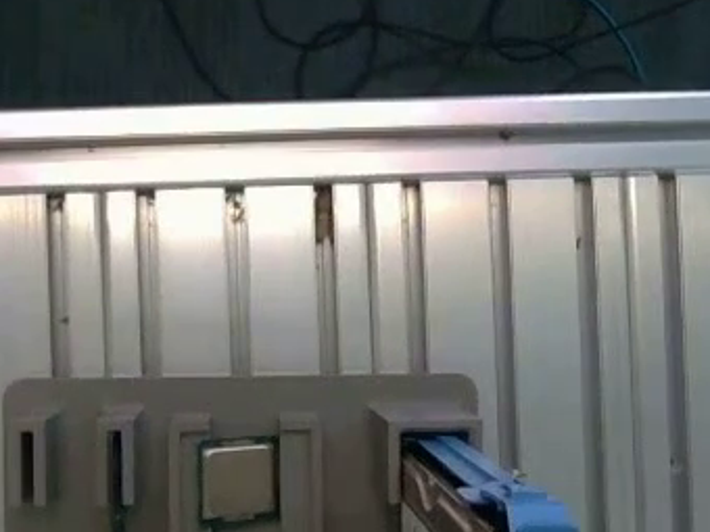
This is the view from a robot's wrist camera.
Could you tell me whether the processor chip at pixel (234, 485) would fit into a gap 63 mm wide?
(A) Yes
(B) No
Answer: A
